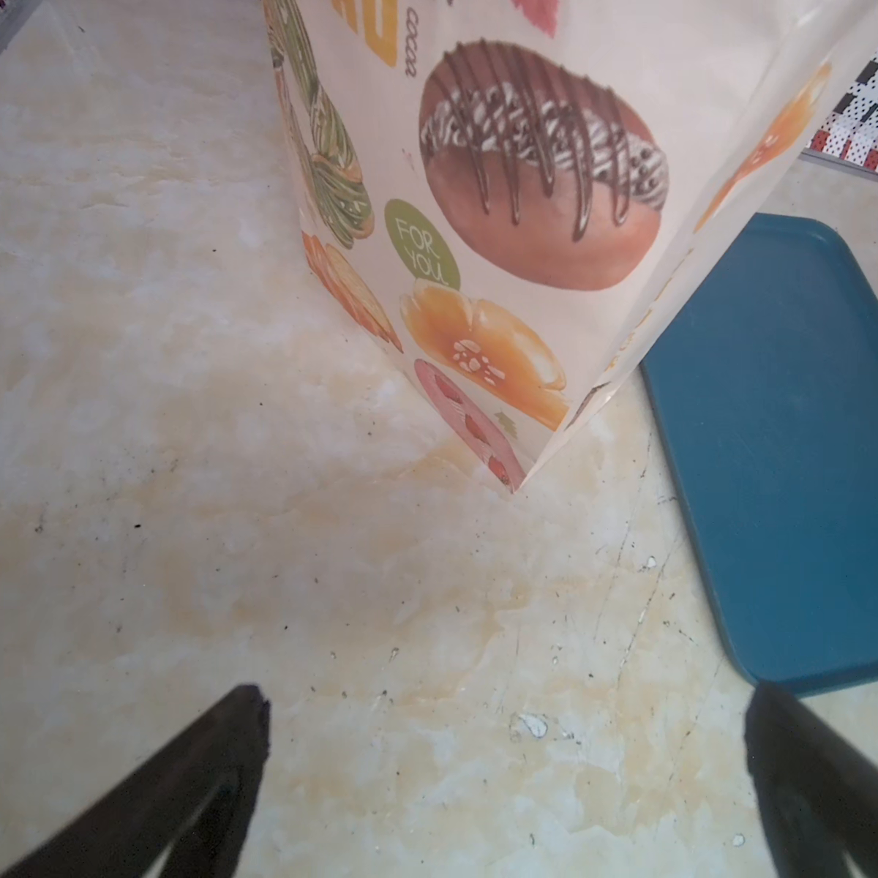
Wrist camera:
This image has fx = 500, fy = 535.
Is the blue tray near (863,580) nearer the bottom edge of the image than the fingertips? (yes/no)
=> No.
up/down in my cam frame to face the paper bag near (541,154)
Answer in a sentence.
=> Go up.
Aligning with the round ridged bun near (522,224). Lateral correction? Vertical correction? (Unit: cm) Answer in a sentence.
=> That's 0.7 cm right and 7.3 cm up.
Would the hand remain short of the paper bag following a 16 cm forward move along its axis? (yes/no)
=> no
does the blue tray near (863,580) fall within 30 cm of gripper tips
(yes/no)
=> no
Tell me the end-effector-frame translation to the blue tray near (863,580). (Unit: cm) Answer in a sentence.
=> Shift 25.4 cm right, 15.6 cm down and 20.4 cm forward.
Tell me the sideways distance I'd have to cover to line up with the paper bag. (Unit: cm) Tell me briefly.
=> From here, 1.1 cm right.
